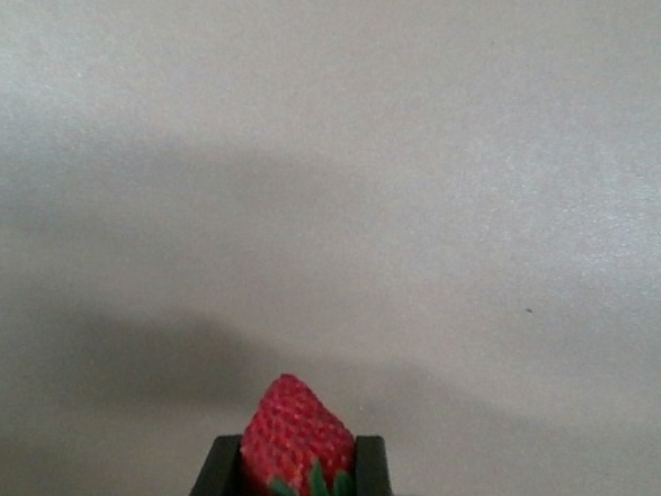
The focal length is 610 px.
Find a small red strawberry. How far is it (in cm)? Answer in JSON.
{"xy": [292, 437], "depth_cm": 14.3}
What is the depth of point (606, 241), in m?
0.218
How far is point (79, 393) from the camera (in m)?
0.232
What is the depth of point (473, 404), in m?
0.226
